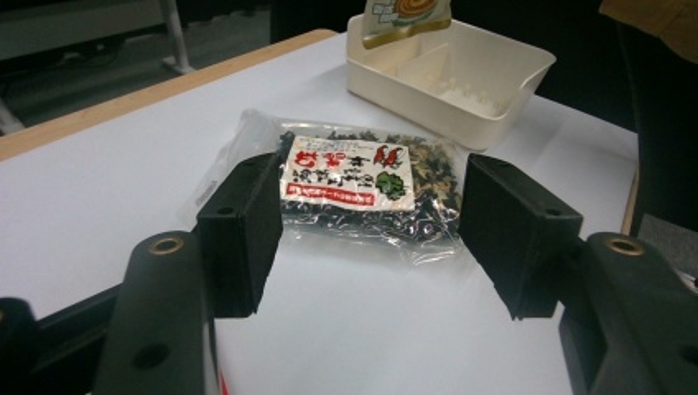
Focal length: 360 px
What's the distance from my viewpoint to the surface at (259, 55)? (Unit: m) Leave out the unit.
0.595
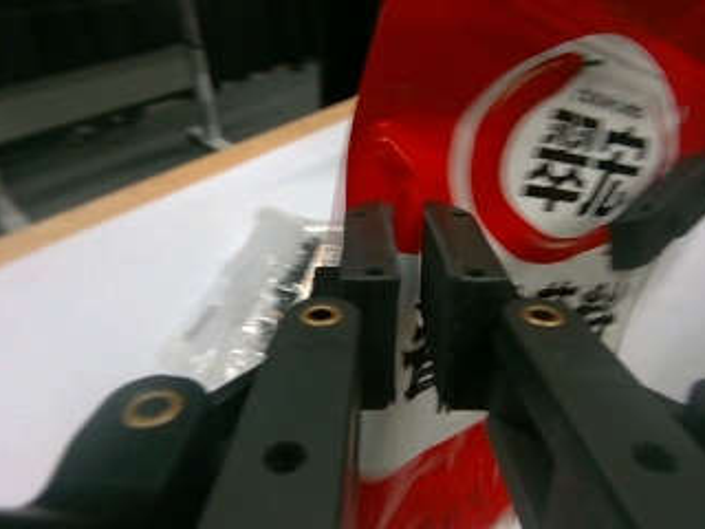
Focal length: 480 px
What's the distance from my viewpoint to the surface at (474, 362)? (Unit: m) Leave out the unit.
0.086
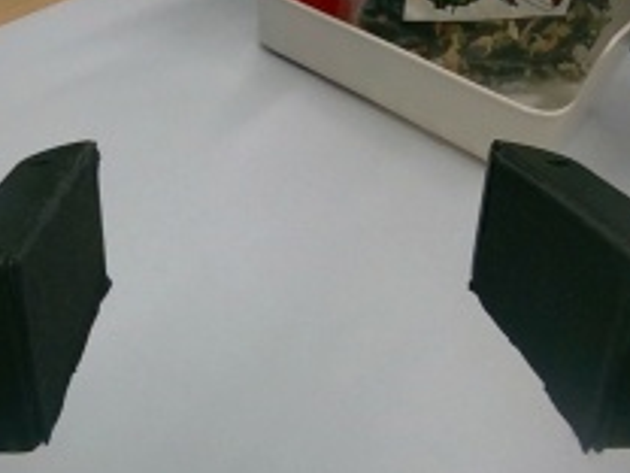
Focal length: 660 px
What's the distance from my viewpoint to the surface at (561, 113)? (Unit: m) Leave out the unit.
0.359
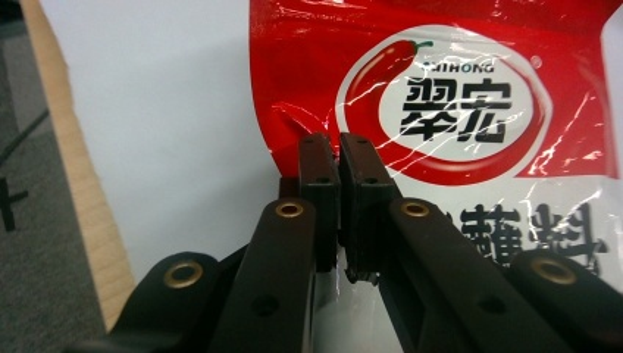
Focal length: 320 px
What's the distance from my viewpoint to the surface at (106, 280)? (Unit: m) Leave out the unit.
0.125
